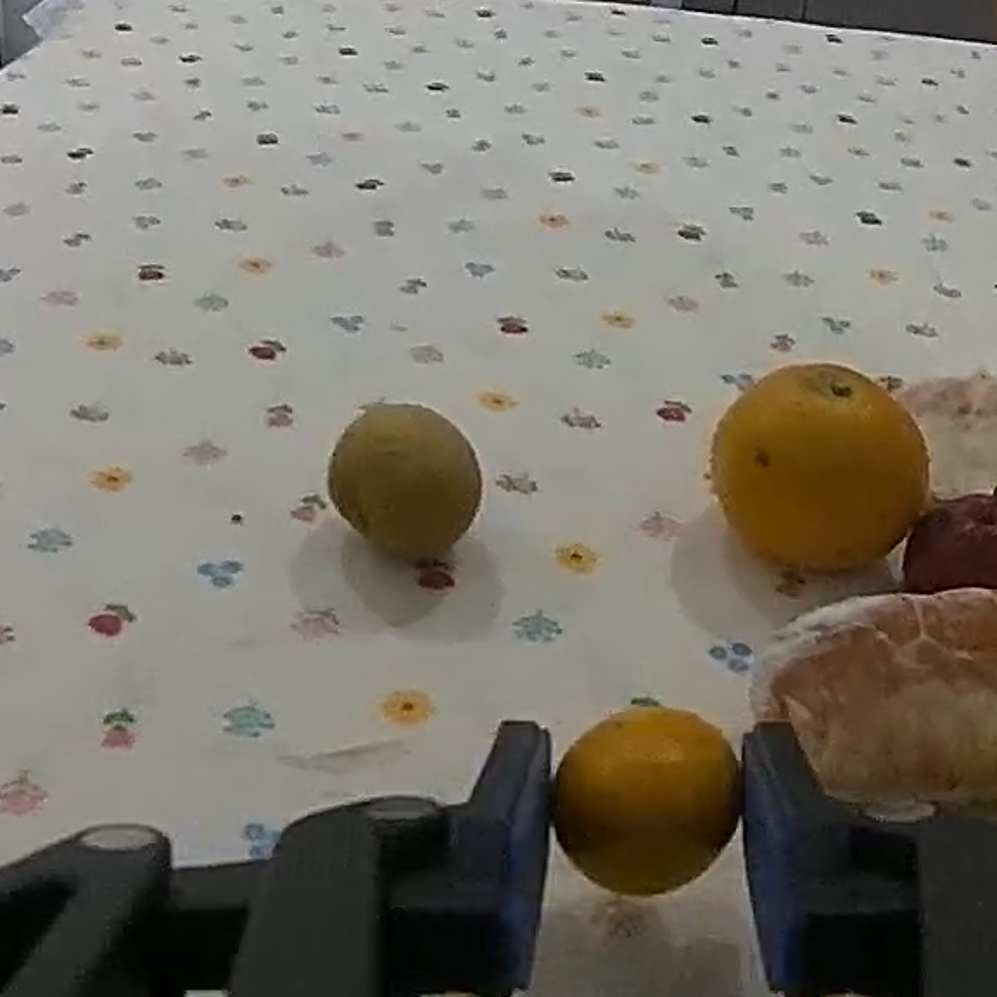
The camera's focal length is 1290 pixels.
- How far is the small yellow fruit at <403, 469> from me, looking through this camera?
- Approximately 8 inches.
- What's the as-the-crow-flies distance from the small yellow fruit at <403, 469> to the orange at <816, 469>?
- Approximately 3 inches.
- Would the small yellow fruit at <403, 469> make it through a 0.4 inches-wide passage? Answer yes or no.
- No.
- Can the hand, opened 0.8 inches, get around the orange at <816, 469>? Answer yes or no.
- No.
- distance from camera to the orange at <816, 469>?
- Approximately 9 inches.
